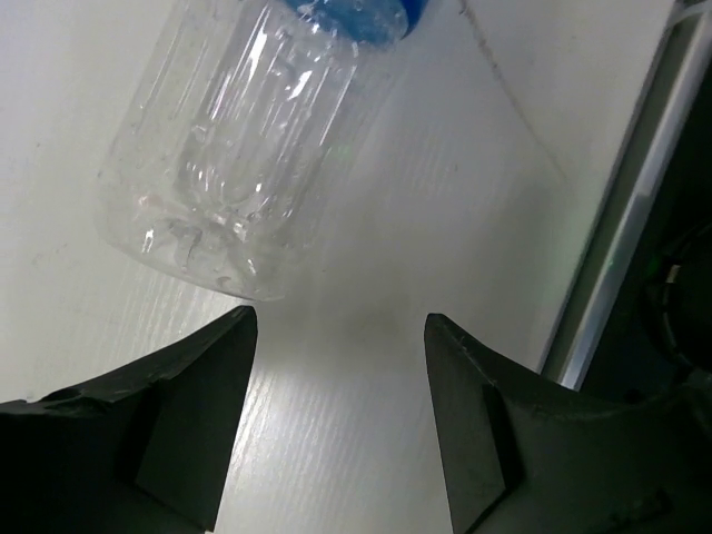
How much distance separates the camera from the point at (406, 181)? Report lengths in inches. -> I'd estimate 6.7 inches.
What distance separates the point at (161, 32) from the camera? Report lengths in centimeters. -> 16.1 centimeters or so.
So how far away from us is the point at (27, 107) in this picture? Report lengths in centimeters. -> Maybe 16.2 centimeters.
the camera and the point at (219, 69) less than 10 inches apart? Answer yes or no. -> Yes
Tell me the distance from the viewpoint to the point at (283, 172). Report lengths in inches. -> Estimated at 6.6 inches.
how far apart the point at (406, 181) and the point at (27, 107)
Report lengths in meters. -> Approximately 0.146 meters.
